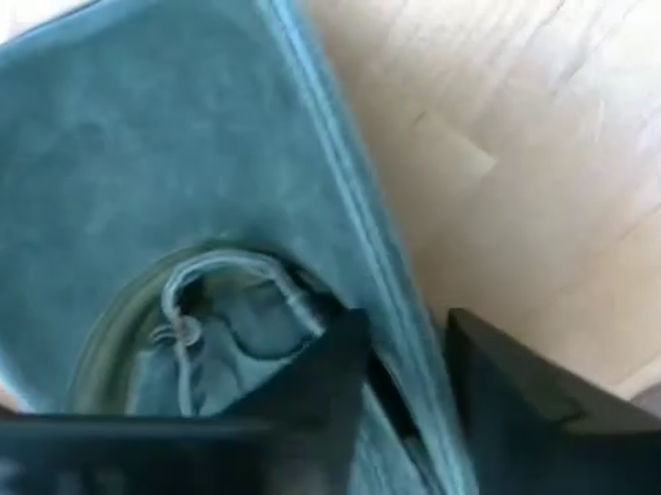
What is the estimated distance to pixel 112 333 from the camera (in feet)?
0.487

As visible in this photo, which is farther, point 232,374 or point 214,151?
point 232,374

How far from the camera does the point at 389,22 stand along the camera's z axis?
0.116m

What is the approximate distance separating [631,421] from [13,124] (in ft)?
0.514

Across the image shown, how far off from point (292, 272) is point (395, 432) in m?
0.052

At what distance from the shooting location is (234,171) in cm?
12.5

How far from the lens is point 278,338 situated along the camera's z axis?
143mm

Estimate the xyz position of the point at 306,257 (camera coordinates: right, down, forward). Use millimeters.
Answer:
(-7, 3, 125)

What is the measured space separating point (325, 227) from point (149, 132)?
56 mm

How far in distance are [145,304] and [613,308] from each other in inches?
6.21

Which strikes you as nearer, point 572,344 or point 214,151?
point 214,151

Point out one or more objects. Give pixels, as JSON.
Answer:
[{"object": "brim", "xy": [409, 378]}]

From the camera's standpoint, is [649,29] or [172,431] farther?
[649,29]

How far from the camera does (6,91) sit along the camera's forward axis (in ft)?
0.403

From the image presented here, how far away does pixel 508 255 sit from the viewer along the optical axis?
5.59 inches

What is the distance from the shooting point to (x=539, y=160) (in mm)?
127

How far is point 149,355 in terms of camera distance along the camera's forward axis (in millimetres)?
148

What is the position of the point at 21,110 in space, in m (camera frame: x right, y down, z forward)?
(-0.085, -0.038, 0.125)
